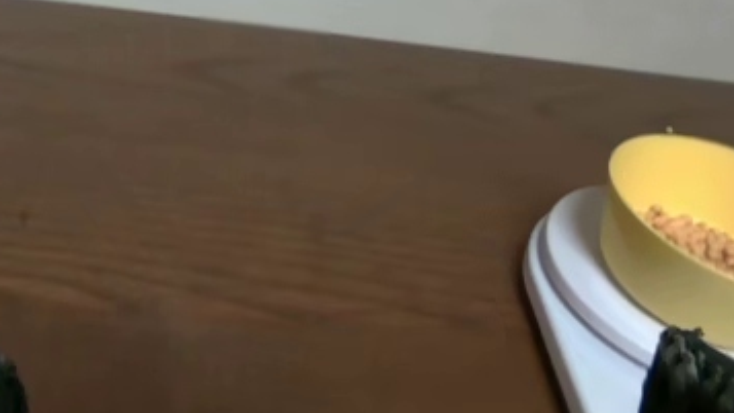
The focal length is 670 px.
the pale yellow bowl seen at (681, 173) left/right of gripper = right
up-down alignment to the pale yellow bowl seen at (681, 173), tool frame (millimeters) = down: 101
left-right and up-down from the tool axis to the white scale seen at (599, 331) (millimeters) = right: 120, down: 138
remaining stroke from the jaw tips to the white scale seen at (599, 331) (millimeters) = 165
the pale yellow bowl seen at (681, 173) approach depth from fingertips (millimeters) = 248
